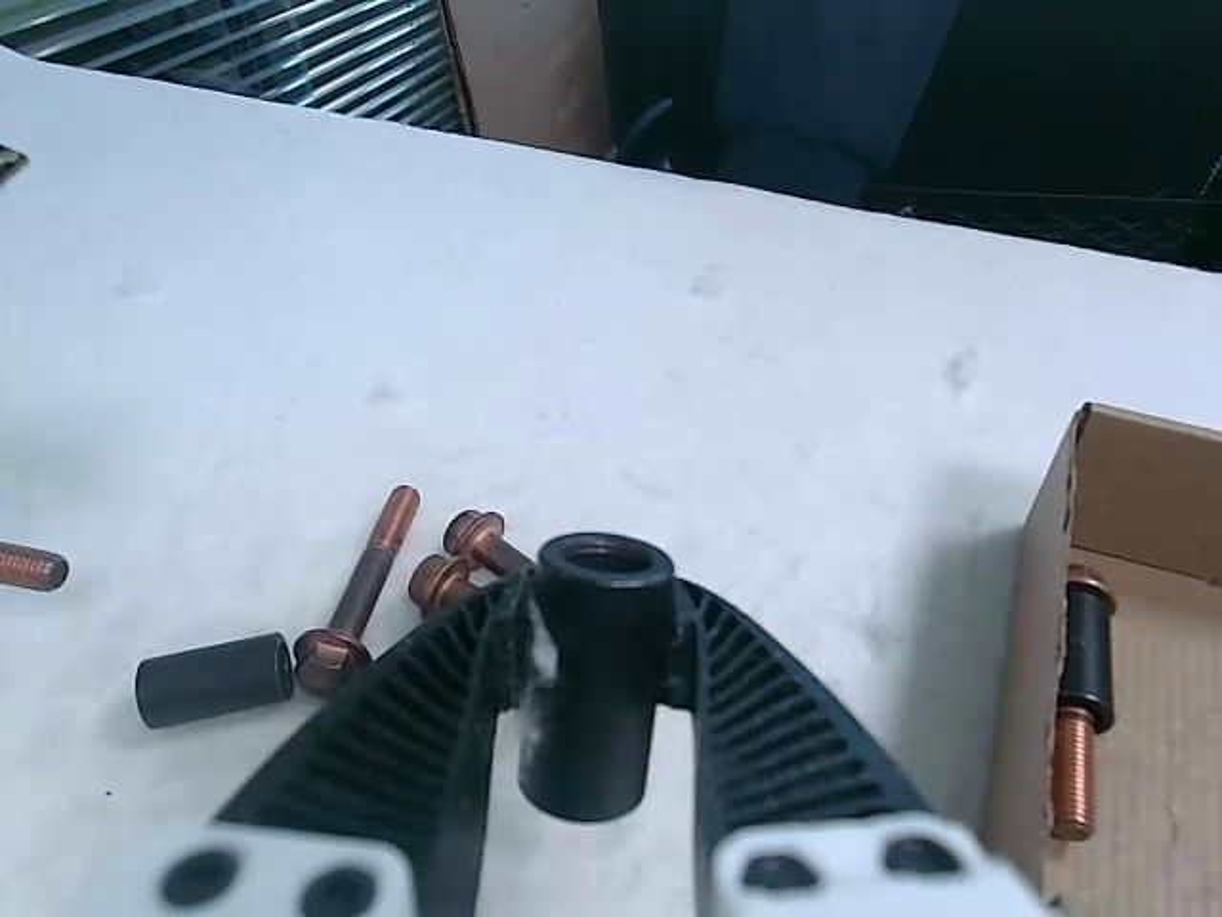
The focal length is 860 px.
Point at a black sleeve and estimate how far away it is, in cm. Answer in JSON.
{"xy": [594, 667], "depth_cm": 12.4}
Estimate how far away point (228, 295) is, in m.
0.37
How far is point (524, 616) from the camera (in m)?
0.13
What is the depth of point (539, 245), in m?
0.40
